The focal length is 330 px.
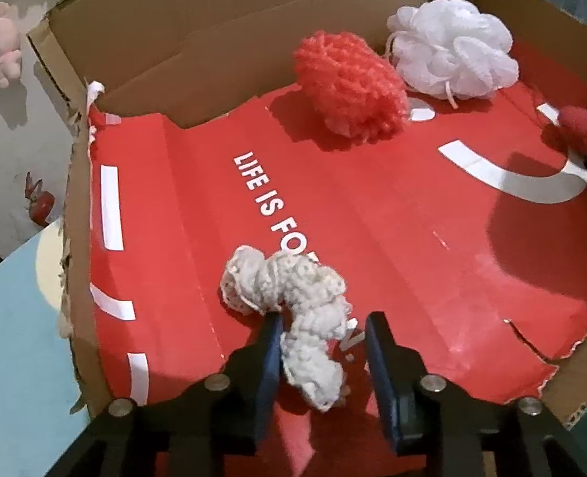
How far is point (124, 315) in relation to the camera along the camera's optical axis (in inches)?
4.72

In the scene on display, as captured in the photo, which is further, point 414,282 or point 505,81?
point 505,81

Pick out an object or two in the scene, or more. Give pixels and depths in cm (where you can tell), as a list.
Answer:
- white mesh bath pouf (452,49)
- orange-red knitted ball (350,86): 15.9 cm
- cardboard box (270,0): 17.8 cm

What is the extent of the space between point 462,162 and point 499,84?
0.248 feet

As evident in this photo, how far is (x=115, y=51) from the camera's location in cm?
16.0

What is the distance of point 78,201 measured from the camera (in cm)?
12.0

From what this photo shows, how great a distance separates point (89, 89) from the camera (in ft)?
0.487

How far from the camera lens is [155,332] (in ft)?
0.399

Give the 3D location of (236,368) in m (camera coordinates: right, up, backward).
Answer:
(-0.017, -0.037, -0.089)

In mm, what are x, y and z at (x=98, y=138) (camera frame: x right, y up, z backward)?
(-118, 59, -166)

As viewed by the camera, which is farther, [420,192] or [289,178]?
[289,178]

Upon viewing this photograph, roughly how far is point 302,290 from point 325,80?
120 mm

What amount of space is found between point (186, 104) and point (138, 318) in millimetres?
158

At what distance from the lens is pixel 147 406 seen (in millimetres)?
75

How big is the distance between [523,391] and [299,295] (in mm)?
92

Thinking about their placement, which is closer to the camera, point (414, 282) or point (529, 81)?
point (414, 282)

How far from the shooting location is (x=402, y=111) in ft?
0.568

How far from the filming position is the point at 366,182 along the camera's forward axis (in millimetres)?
174
